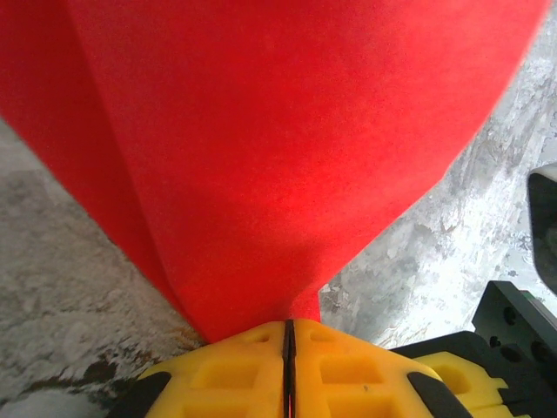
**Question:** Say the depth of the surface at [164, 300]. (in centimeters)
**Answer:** 6.4 centimeters

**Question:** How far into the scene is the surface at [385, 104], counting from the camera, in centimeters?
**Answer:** 8.7 centimeters

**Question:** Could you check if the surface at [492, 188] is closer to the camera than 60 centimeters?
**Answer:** yes

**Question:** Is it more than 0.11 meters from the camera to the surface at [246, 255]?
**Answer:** no

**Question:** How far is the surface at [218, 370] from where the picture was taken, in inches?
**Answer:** 2.7 inches

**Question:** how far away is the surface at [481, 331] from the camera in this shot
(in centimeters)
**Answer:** 14.1 centimeters

